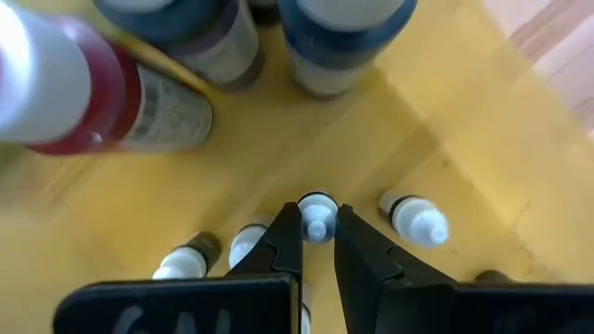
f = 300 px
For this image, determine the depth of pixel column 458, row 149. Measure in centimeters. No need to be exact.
15 cm
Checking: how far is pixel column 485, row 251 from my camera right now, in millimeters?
152 mm
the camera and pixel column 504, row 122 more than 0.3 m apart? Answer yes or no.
No
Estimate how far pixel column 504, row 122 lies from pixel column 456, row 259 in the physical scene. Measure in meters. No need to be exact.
0.07 m
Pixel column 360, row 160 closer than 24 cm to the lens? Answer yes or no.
Yes
